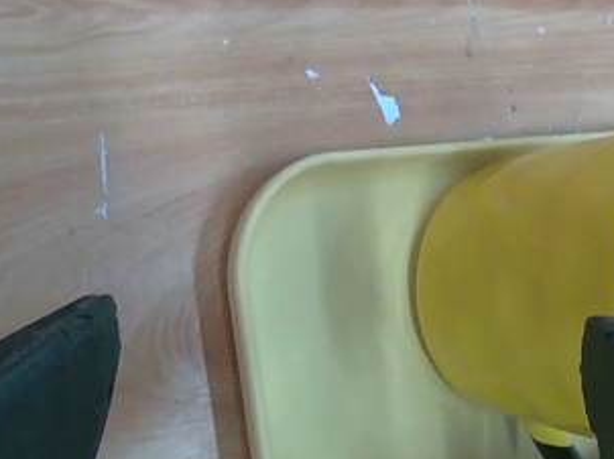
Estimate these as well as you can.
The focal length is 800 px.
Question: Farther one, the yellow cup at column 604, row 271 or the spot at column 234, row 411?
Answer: spot at column 234, row 411

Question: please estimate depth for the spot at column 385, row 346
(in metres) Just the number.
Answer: 0.241

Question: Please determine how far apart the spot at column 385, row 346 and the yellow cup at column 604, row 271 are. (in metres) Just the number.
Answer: 0.081

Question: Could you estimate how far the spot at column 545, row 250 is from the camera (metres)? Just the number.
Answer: 0.198

